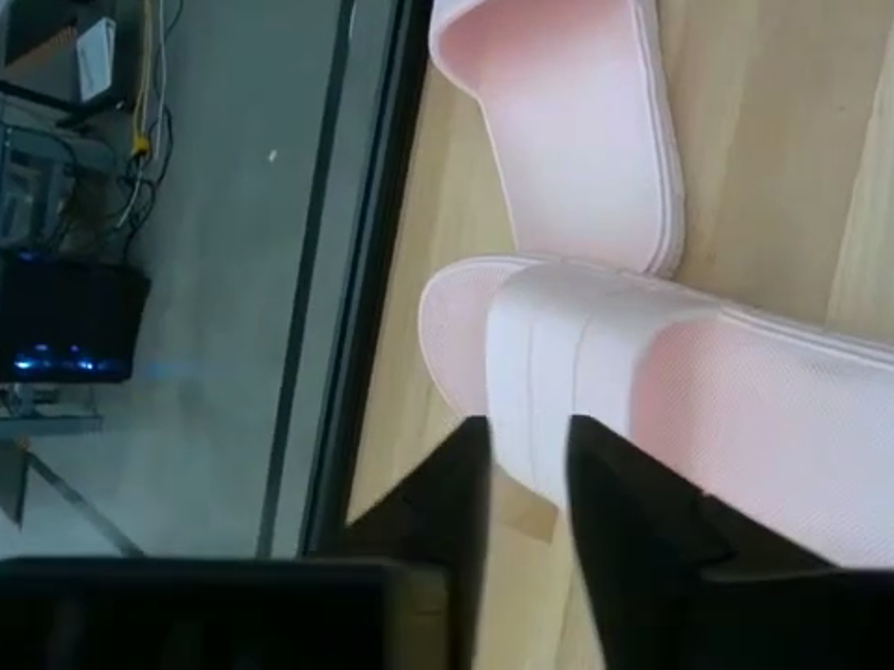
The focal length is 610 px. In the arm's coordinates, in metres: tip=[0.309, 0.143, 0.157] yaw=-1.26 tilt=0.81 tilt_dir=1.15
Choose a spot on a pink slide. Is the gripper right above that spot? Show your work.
Pink slide: pixel (555, 58)
Going straight down, the gripper lands at: (765, 438)
Offset right in the picture ~ -0.072 m
Offset up in the picture ~ 0.180 m
Picture right, in the arm's axes = (cos(yaw), sin(yaw)) = (cos(-1.26), sin(-1.26)) = (0.306, -0.952)
Picture up, in the arm's axes = (-sin(yaw), cos(yaw)) = (0.952, 0.306)
Move = offset right * picture right + offset up * picture up = -0.072 * (0.306, -0.952) + 0.180 * (0.952, 0.306) = (0.149, 0.124) m
Goal = tip + move = (0.309, 0.143) + (0.149, 0.124) = (0.458, 0.267) m
Distance to move = sqrt(0.149**2 + 0.124**2) = 0.194 m
Lined up (within 0.02 m)? 0.194 >= 0.02, so no
